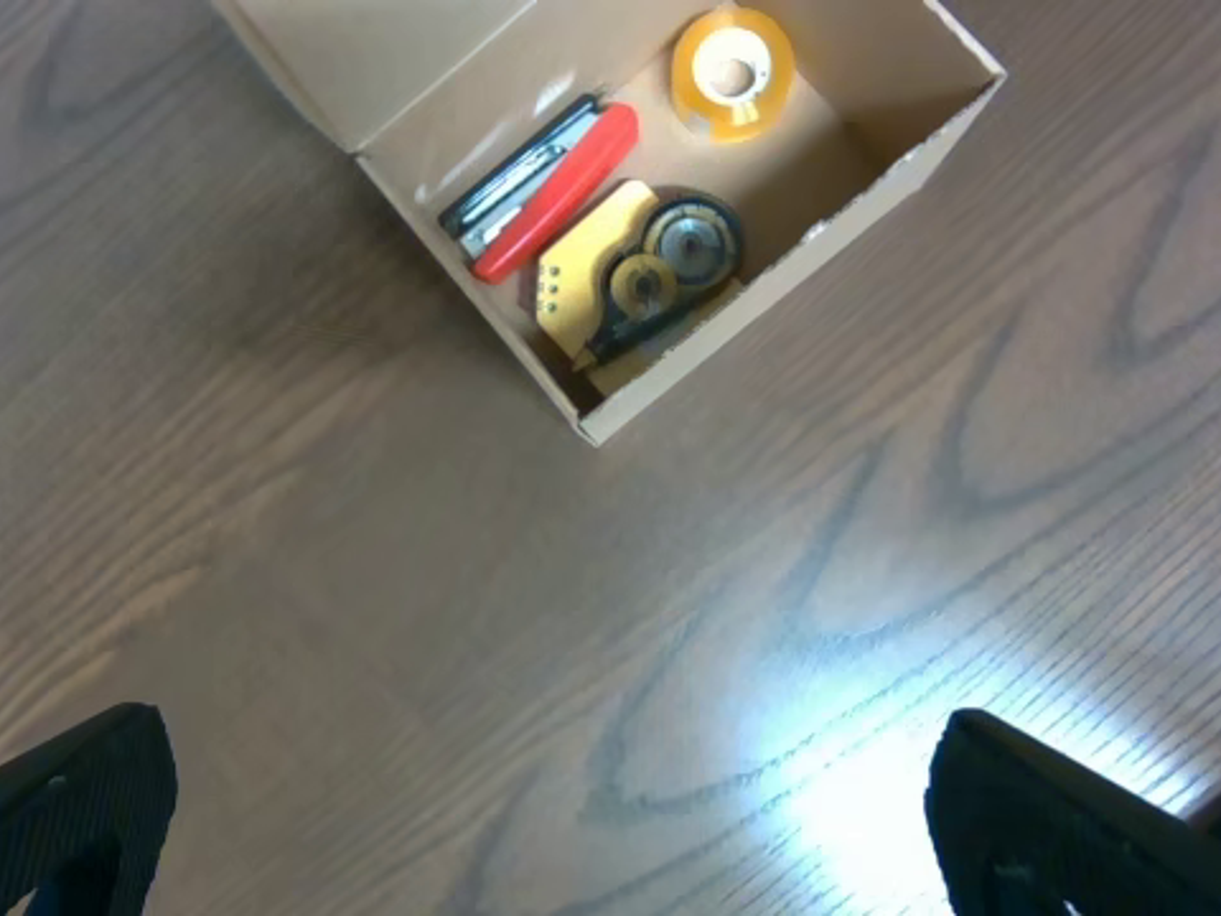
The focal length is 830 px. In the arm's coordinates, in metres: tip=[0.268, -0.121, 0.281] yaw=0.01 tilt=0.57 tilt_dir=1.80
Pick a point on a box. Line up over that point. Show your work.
Box: pixel (426, 80)
Spot straight below the gripper: (629, 596)
Error right in the picture ≈ -0.072 m
Error up in the picture ≈ 0.196 m
Picture right, in the arm's axes = (cos(yaw), sin(yaw)) = (cos(0.01), sin(0.01)) = (1.000, 0.010)
Picture up, in the arm's axes = (-sin(yaw), cos(yaw)) = (-0.010, 1.000)
Move = error right × picture right + error up × picture up = -0.072 × (1.000, 0.010) + 0.196 × (-0.010, 1.000) = (-0.074, 0.195) m
New position = tip + move = (0.268, -0.121) + (-0.074, 0.195) = (0.194, 0.074) m
Distance to move = √((-0.074)² + 0.195²) = 0.209 m
Lined up already (within 0.02 m)? 0.209 ≥ 0.02, so no
